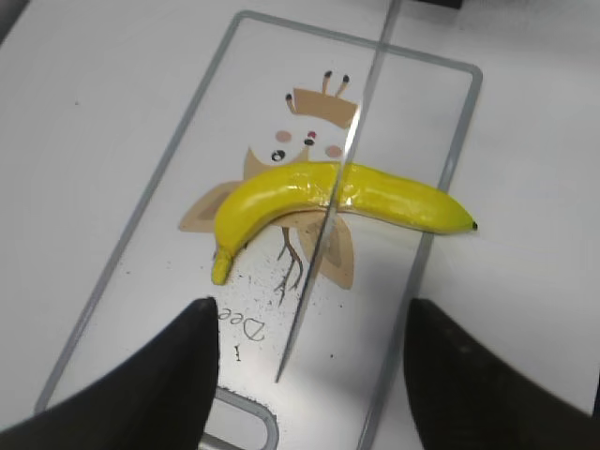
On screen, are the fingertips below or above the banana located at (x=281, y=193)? Below.
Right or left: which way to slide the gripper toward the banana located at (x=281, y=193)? Left.
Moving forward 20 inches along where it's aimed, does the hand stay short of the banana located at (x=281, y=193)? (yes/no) No.
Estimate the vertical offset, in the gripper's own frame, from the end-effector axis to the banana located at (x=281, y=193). Down 1.1 inches.
